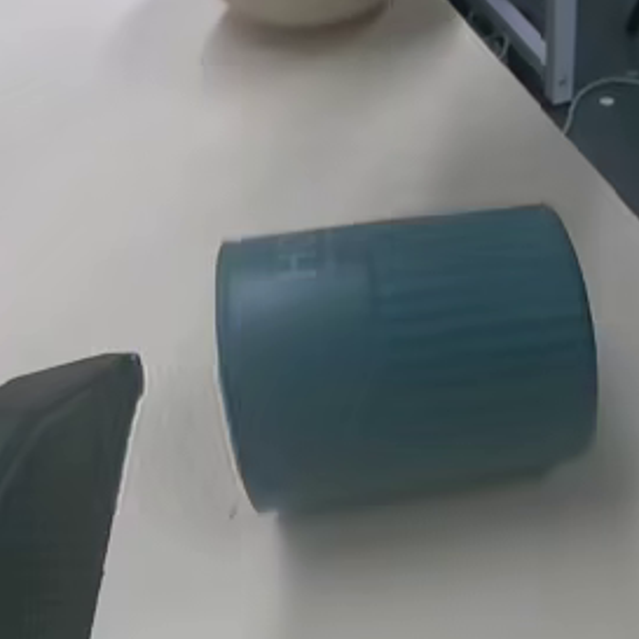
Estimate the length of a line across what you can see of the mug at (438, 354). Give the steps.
Real size ≈ 9.8 cm
Opposite edges: (221, 382), (593, 335)
Apparent size = sqrt((593 - 221)^2 + (382 - 335)^2) = 375 px
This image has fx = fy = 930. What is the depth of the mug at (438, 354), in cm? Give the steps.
Distance from the camera = focal length * real size / apparent size = 930 * 9.8 / 375 = 24.3 cm
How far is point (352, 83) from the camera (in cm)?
45.7
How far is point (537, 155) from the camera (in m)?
0.40
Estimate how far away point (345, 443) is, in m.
0.25
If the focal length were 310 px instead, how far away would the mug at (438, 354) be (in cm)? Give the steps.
Distance from the camera = focal length * real size / apparent size = 310 * 9.8 / 375 = 8.1 cm
